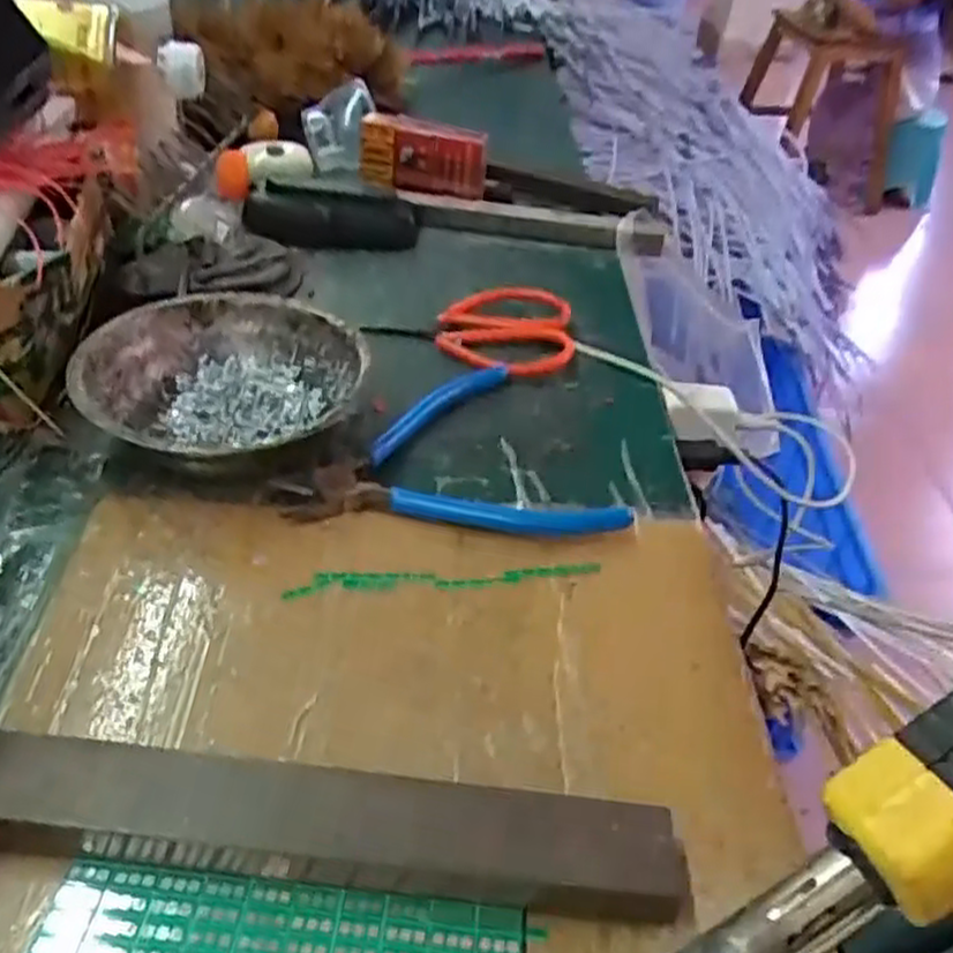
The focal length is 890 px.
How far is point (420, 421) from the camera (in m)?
0.412
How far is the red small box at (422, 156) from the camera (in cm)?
62.1
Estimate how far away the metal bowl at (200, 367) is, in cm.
41.8
